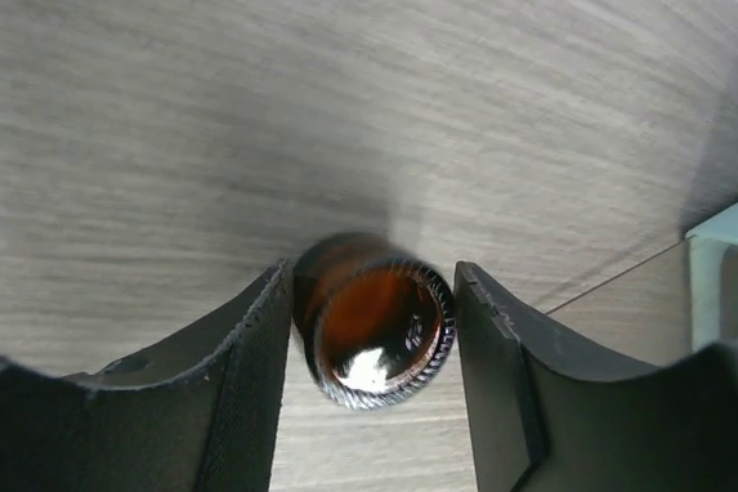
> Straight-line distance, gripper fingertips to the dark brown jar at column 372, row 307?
1.3 centimetres
